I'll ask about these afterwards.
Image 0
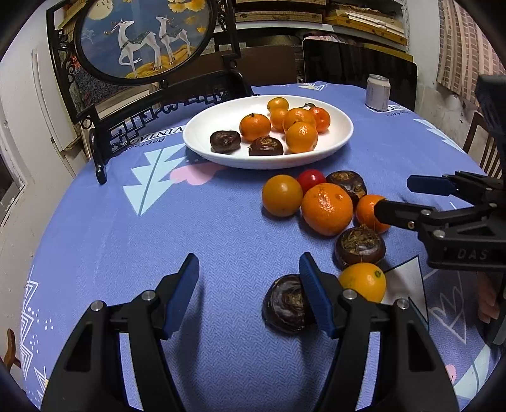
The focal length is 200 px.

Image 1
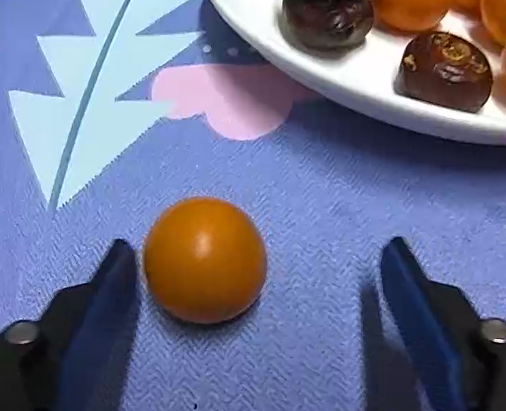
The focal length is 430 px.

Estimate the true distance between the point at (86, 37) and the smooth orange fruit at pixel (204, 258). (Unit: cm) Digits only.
17.0
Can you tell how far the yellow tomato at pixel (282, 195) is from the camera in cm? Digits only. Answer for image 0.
15.8
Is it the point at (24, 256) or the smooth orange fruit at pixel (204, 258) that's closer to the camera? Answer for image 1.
smooth orange fruit at pixel (204, 258)
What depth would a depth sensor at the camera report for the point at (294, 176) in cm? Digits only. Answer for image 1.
16.2
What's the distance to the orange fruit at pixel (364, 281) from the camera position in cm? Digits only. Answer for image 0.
9.5
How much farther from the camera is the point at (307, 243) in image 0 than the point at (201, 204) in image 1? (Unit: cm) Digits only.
3.5
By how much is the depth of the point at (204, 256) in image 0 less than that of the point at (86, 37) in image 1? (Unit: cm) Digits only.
5.8
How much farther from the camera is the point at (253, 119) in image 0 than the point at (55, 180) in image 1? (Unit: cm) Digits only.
7.9
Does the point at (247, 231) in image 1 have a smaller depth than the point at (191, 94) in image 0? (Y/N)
Y
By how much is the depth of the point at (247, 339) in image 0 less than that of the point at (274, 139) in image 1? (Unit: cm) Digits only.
6.3
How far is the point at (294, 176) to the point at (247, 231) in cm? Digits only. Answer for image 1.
4.8
